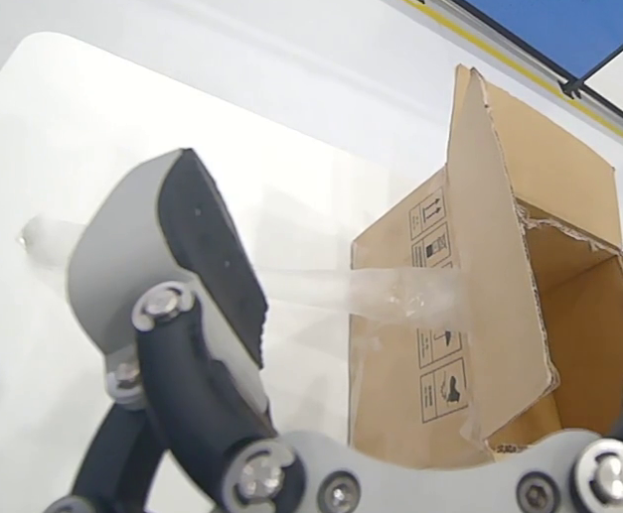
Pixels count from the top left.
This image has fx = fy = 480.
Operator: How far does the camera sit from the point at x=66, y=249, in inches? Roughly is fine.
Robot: around 16in
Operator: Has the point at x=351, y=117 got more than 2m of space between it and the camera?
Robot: no
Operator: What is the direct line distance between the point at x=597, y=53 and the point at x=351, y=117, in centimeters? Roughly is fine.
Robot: around 212cm
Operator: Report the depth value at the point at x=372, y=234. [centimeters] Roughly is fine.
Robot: around 51cm
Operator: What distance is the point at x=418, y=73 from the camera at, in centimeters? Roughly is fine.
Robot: around 197cm
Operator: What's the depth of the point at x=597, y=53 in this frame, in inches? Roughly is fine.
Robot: around 102in
